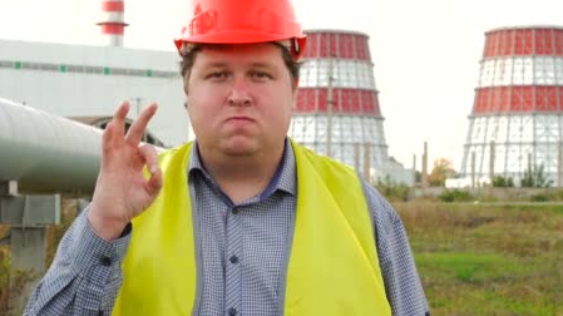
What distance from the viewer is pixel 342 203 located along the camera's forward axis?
2.45m

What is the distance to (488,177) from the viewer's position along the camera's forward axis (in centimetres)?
4484

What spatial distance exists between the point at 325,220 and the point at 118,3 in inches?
1555

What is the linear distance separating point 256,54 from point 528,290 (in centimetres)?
824

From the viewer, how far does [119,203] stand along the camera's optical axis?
2.06m

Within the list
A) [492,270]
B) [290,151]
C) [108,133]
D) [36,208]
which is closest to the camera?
[108,133]

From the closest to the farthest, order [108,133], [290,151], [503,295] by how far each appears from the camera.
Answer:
[108,133] < [290,151] < [503,295]

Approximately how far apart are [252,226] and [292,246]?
9 centimetres

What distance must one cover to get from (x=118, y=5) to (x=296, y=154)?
39409mm

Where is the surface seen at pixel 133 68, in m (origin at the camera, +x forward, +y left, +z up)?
(40.86, 5.26, 3.19)

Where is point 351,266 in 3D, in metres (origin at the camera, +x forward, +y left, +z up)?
(2.29, -0.14, -0.22)

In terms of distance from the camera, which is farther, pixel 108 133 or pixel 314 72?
pixel 314 72

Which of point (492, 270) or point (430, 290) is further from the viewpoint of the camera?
point (492, 270)

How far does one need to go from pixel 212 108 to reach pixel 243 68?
103 mm

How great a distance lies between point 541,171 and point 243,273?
3815 centimetres

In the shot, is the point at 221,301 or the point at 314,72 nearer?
the point at 221,301

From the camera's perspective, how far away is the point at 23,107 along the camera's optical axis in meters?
6.92

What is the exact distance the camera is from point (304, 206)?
7.70 feet

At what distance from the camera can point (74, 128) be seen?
795cm

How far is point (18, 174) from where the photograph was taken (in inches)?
263

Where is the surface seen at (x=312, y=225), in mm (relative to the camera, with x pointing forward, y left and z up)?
(2322, -63, -135)

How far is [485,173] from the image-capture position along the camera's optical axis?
46.1 metres

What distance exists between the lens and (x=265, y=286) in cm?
223
